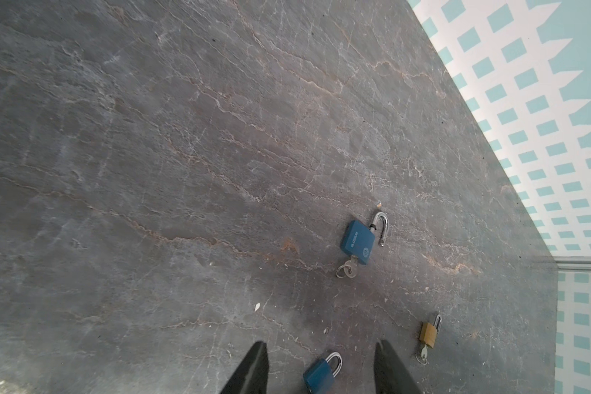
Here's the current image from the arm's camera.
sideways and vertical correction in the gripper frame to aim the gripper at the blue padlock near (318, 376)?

Right 0.1 cm, then down 14.5 cm

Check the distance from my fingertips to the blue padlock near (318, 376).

About 16.7 cm

